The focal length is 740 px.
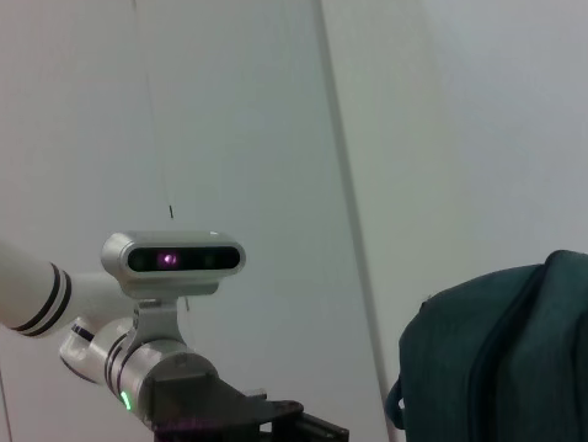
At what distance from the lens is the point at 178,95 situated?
59.54 inches

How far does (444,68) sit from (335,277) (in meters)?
0.588

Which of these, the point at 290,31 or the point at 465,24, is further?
the point at 290,31

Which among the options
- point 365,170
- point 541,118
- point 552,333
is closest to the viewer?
point 552,333

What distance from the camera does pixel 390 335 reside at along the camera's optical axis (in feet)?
4.770

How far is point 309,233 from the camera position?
152.9 cm

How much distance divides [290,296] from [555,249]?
2.347 ft

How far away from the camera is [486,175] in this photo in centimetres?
101.9

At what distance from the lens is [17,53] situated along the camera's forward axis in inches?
58.50

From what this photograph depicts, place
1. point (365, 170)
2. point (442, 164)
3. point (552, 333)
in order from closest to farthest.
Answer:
point (552, 333) → point (442, 164) → point (365, 170)

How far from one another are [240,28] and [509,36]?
0.739 meters

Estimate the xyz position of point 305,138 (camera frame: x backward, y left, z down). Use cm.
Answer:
(-153.1, -2.4, -17.0)

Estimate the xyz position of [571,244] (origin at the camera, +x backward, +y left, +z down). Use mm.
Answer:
(-874, -328, 28)

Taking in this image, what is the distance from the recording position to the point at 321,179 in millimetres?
1532

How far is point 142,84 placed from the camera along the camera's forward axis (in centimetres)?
150.6

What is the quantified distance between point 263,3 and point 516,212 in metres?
0.797

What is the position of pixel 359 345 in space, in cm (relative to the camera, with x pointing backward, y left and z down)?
(-154.1, -13.7, 25.8)

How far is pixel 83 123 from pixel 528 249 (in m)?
0.925

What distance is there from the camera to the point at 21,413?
1475mm

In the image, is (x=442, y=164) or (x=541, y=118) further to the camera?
(x=442, y=164)

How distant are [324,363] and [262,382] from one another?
13.1 cm

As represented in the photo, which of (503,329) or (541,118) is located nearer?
(503,329)

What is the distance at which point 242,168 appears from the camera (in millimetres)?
1520
